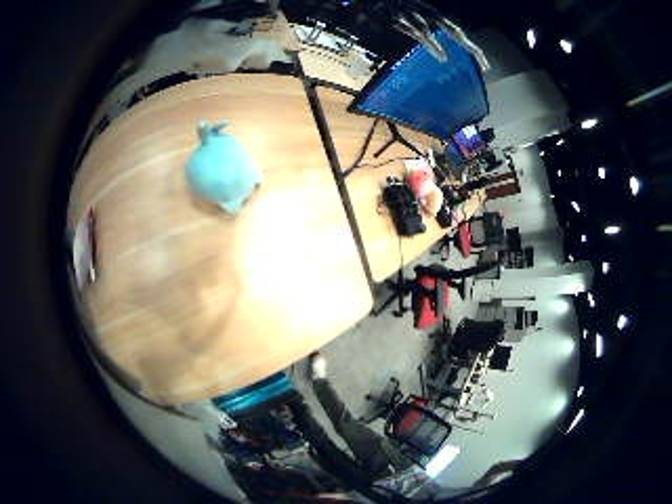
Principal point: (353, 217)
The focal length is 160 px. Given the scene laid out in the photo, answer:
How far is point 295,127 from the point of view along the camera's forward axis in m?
0.34

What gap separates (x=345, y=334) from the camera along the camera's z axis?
3.754ft

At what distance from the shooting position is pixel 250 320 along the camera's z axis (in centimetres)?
23.2

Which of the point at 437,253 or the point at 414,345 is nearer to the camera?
the point at 414,345

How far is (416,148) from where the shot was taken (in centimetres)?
79.1

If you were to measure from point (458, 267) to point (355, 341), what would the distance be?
99.27 inches

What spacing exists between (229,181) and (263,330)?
10.43 inches

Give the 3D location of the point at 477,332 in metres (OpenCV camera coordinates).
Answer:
(1.676, 1.326, 1.451)

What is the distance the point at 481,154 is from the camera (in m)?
1.01

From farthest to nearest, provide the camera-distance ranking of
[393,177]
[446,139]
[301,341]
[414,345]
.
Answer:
[414,345], [446,139], [393,177], [301,341]

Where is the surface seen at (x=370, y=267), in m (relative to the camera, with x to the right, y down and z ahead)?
(0.061, 0.109, 0.470)

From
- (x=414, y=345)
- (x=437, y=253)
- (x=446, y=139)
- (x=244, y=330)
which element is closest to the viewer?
(x=244, y=330)

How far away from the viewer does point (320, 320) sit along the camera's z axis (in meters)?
0.31

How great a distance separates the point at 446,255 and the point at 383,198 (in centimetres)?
230.6

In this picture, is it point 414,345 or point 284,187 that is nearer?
point 284,187

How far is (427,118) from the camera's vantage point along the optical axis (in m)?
0.52

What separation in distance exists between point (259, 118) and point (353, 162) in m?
0.31

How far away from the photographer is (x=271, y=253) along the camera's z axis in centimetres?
27.7

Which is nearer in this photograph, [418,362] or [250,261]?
[250,261]

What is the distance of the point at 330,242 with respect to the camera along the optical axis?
0.35 m

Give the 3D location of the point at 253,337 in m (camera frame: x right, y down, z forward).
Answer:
(-0.182, 0.195, 0.227)

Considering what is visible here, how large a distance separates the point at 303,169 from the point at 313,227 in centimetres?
13.9

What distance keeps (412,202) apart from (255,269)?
21.62 inches
